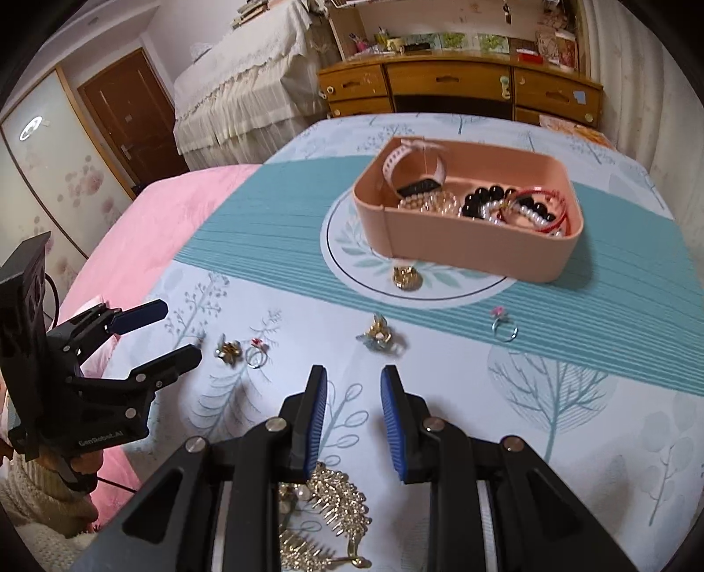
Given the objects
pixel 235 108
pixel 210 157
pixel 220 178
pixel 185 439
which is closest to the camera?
pixel 185 439

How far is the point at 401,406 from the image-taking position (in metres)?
0.091

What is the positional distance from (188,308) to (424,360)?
0.794 feet

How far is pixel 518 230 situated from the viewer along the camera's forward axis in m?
0.137

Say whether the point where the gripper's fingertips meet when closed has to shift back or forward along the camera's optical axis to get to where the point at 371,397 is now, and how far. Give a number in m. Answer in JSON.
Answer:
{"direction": "forward", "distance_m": 0.026}

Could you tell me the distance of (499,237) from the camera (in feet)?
0.487

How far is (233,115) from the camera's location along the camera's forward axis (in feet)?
3.858

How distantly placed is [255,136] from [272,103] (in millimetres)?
275

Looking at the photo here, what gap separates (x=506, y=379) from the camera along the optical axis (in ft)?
0.449

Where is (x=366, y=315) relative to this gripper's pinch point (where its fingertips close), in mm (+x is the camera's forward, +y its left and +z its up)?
(59, -8, 28)

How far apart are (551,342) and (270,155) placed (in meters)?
1.625

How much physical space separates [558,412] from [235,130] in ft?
5.847

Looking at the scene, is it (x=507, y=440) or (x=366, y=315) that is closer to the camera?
(x=507, y=440)

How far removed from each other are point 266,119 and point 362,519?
5.105ft

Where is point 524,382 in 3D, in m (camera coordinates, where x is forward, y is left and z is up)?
(0.132, -0.102, -0.047)

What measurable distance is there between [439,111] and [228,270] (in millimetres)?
1037

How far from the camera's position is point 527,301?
0.158m

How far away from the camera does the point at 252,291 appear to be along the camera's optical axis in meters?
0.236

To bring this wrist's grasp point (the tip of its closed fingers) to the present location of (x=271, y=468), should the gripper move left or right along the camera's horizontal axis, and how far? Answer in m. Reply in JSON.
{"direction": "left", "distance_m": 0.023}

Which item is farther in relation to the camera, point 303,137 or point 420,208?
point 303,137

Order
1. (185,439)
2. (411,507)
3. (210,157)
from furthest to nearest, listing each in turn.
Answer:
1. (210,157)
2. (185,439)
3. (411,507)

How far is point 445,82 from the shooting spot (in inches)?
27.83

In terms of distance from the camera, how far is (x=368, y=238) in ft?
0.703

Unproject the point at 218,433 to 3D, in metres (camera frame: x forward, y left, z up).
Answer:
(0.164, 0.100, -0.096)

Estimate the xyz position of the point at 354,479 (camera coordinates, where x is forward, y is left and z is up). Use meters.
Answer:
(0.129, -0.001, -0.100)

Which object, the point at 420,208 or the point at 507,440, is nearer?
the point at 507,440

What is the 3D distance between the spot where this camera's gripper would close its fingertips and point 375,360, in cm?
4.1
